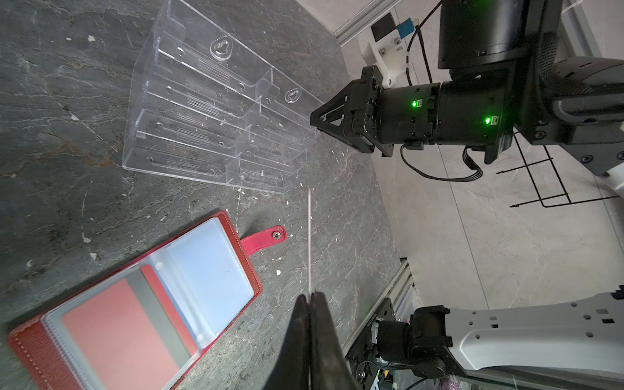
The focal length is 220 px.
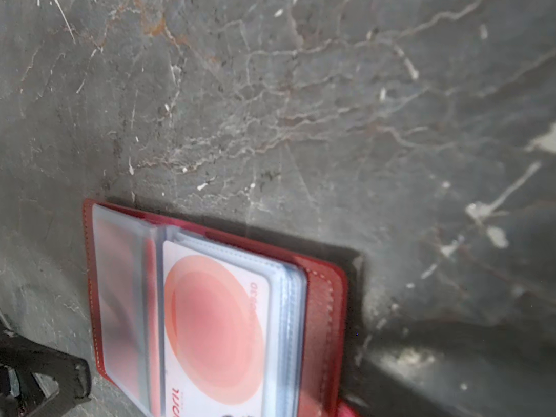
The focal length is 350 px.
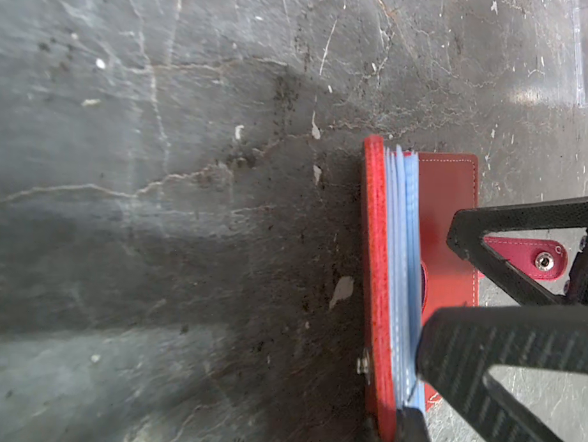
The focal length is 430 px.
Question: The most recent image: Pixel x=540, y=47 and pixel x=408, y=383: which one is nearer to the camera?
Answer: Pixel x=408, y=383.

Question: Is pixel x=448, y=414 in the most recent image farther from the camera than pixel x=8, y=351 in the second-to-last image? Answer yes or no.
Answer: Yes.

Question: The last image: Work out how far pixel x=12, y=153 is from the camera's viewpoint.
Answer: ~87 mm.

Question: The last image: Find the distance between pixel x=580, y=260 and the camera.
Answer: ~162 mm.

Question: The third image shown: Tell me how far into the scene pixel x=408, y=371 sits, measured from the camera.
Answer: ~97 mm.

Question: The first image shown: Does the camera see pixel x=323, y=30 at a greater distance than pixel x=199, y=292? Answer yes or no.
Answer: Yes.

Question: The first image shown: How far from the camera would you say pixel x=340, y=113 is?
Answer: ~280 mm.

